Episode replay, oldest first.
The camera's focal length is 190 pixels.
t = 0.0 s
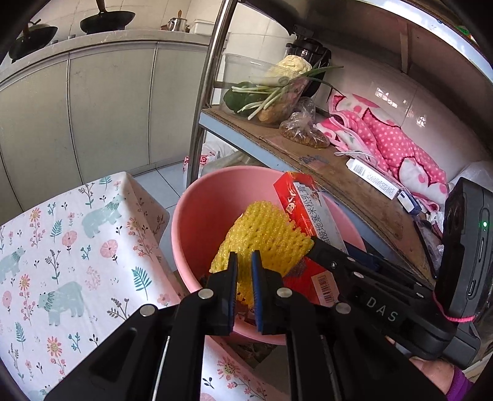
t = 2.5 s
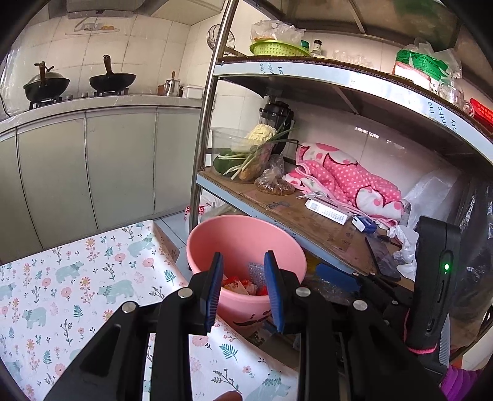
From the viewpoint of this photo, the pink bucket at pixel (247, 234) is 446 mm away.
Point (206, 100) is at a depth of 545 mm.
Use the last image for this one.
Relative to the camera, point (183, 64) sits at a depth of 1178 mm.
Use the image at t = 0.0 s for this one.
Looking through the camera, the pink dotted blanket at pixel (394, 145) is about 378 mm away.
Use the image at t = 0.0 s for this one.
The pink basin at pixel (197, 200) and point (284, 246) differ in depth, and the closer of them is point (284, 246).
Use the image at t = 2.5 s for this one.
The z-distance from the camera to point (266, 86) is 704 mm.
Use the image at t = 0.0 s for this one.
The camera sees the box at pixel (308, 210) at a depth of 168 mm.
